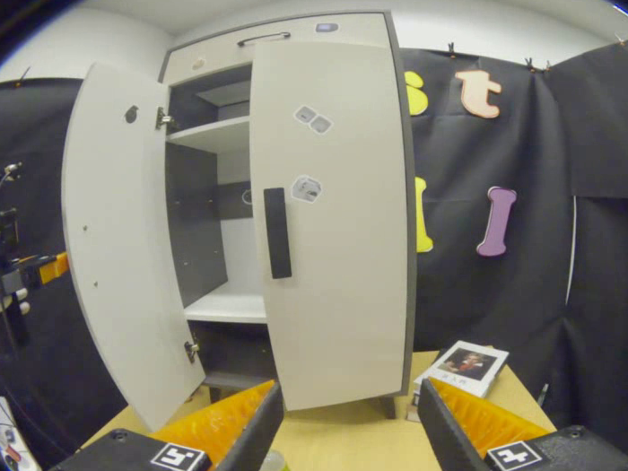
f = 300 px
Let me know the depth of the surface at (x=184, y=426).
8.4 cm

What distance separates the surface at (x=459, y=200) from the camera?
97.2 cm

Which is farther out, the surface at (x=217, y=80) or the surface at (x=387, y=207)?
the surface at (x=217, y=80)

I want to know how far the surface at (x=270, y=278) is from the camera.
45.1 cm

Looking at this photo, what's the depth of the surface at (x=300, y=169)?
44.4 cm

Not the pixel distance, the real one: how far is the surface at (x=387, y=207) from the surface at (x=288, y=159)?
18.3 cm

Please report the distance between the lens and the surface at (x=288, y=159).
44.0 cm

